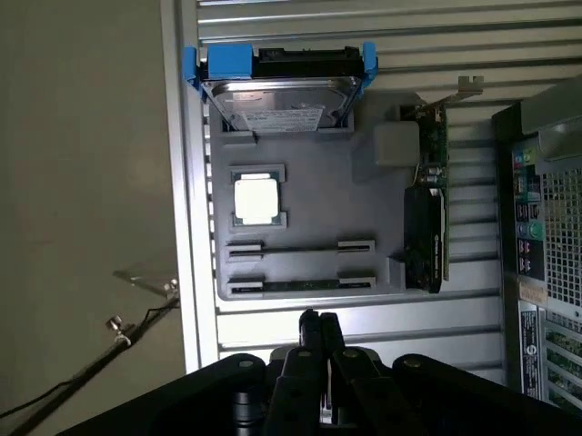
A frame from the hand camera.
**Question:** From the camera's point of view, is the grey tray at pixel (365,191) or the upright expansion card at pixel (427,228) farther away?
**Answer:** The grey tray.

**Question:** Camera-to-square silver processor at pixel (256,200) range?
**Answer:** 349 millimeters.

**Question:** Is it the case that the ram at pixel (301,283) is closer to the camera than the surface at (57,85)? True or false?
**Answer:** True.

